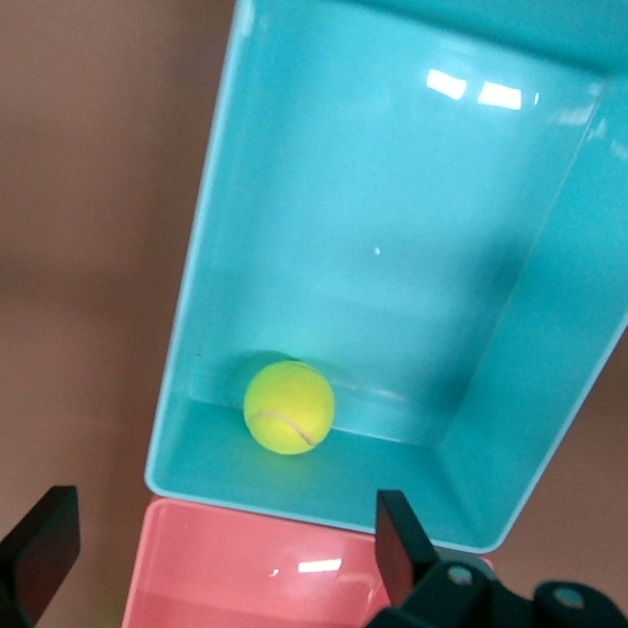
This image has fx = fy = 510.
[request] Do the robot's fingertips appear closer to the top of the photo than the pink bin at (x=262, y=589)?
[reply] Yes.
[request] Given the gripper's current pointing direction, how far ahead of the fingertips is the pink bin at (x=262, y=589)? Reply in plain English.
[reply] In the gripper's forward direction, the gap from the tips to the pink bin measures 11.7 in.
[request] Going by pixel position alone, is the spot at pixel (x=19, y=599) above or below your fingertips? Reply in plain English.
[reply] The spot at pixel (x=19, y=599) appears below the fingertips in the 2D image.
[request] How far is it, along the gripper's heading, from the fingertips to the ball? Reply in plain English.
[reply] The remaining forward travel before the fingers are even with the ball is 7.0 in.
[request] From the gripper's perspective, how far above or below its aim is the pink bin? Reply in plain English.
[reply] Relative to where the jaws point in the wrist view, the pink bin is 9.5 in down.
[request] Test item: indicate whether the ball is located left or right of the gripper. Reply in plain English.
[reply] The ball lies to the gripper's right.
